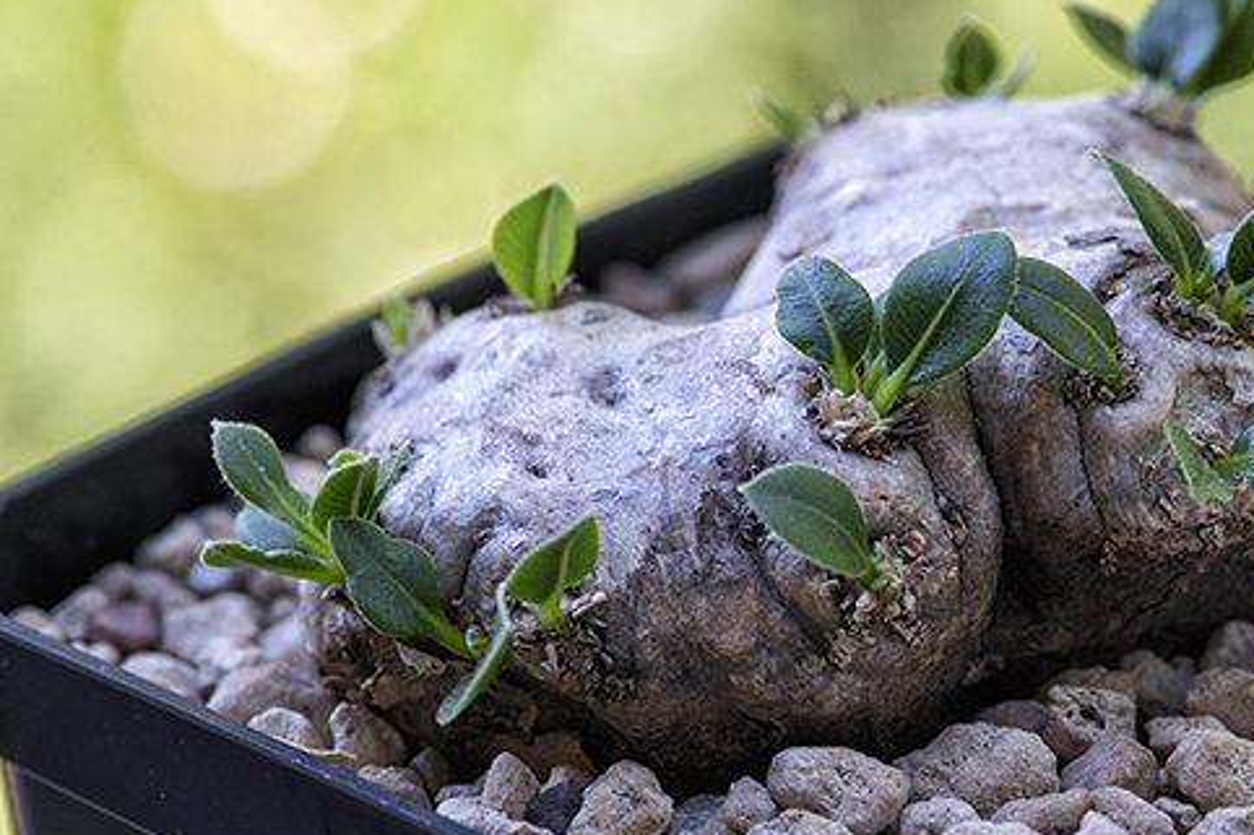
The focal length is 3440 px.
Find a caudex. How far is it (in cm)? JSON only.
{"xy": [919, 430], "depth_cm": 22.7}
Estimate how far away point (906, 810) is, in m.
0.228
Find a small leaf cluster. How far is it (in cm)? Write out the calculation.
Location: (378, 557)
Endpoints: (217, 464), (550, 625)
Span in the image = sqrt((550 - 217)^2 + (625 - 464)^2) = 370 px
Real span ≈ 2.4 cm
Distance = focal length * real span / span in the image = 3440 * 2.4 / 370 = 22.3 cm
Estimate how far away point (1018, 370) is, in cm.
23.1
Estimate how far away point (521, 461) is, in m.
0.231
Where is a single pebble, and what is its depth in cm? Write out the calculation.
Location: (982, 766)
Endpoints: (898, 768), (1057, 766)
Span in the image = sqrt((1057 - 898)^2 + (768 - 766)^2) = 159 px
Real span ≈ 1.1 cm
Distance = focal length * real span / span in the image = 3440 * 1.1 / 159 = 23.8 cm
